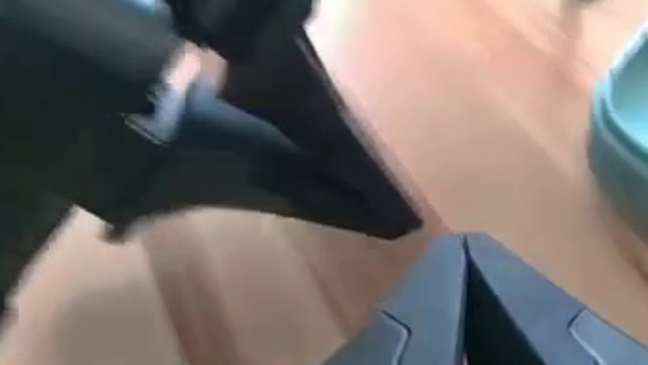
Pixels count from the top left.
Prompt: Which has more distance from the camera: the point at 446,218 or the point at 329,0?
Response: the point at 329,0

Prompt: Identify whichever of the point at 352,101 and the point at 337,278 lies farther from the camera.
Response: the point at 352,101

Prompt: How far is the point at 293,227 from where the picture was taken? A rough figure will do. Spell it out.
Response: two hundred eleven millimetres

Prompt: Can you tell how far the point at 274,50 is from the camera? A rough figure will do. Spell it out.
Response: one hundred fifty-six millimetres

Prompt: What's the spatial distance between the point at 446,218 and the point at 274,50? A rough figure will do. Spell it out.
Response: eighty-one millimetres

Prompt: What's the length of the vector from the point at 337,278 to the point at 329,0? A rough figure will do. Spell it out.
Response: one hundred forty-one millimetres

